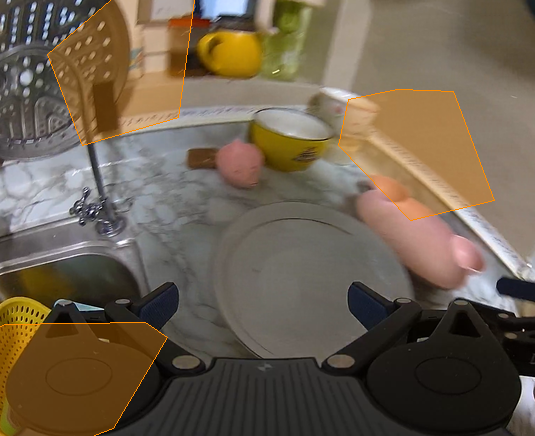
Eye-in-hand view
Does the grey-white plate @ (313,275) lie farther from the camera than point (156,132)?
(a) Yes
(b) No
(b)
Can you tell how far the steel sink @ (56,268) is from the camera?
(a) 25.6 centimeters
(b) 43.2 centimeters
(a)
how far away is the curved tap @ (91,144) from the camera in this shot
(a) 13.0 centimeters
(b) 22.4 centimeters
(b)
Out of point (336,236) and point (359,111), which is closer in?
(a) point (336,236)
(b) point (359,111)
(a)
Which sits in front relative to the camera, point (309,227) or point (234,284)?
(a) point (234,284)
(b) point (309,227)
(a)
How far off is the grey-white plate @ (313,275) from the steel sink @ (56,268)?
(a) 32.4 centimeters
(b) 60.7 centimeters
(a)
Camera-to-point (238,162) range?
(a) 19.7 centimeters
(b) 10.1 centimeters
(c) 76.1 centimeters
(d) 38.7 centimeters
(d)
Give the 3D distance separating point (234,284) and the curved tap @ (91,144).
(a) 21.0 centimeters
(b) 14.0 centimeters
(a)
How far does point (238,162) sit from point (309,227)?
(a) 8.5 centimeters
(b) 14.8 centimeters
(b)
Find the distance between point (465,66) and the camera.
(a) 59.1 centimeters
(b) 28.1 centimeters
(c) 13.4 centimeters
(b)
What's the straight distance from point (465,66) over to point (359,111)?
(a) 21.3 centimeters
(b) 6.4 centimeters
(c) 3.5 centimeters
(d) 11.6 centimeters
(a)
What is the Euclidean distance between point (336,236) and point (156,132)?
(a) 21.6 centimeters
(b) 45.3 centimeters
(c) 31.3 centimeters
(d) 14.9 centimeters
(c)
